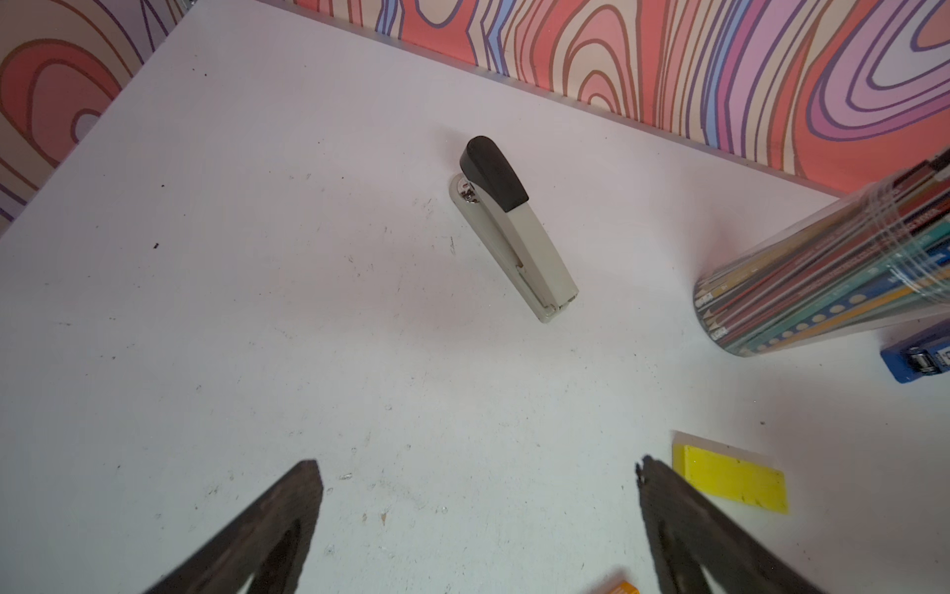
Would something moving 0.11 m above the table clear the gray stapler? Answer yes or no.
yes

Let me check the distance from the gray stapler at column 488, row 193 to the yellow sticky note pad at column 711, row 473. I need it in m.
roughly 0.261 m

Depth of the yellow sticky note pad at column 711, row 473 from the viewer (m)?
roughly 0.250 m

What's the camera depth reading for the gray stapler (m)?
roughly 0.260 m

